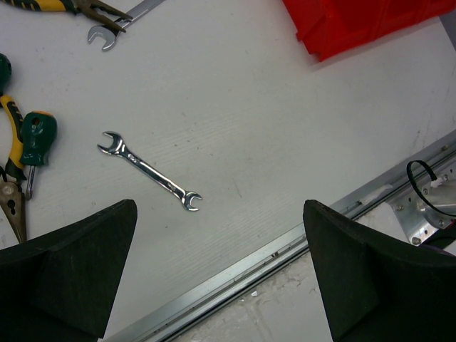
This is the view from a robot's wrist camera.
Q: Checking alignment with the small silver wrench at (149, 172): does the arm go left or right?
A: Left.
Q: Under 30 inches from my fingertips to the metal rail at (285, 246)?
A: Yep.
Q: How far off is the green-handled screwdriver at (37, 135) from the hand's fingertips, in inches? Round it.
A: 10 inches.
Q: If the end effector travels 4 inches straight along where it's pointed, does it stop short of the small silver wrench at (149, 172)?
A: Yep.
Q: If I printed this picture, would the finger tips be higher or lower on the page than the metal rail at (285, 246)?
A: Higher.
